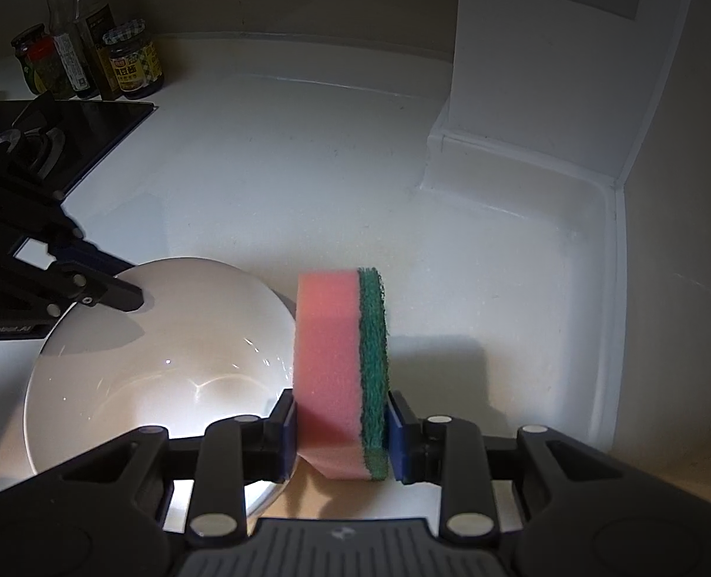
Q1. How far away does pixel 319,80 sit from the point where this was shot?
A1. 0.475 m

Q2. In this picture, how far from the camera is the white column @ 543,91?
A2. 0.262 m

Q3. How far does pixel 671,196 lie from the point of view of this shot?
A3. 0.186 m

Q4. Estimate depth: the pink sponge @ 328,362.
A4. 0.137 m

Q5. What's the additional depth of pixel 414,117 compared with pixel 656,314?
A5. 0.251 m

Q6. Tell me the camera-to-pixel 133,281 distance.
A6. 0.232 m

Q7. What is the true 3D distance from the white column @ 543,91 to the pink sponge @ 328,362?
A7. 0.244 m

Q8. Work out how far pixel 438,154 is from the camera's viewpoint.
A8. 0.333 m

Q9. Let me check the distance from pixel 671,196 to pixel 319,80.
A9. 0.406 m

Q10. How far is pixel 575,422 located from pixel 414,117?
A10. 0.334 m

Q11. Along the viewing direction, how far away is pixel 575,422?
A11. 0.215 m

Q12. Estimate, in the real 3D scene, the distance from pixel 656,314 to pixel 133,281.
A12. 0.279 m

